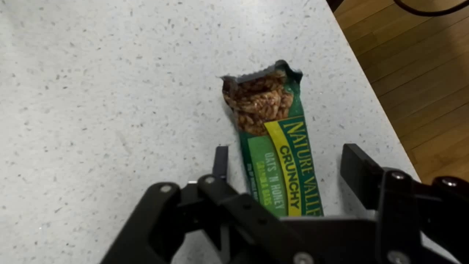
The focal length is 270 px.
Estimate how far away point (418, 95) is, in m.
1.03
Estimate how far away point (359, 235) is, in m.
0.09
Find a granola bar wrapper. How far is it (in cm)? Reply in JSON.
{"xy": [261, 94], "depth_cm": 16.7}
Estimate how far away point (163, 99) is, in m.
0.18
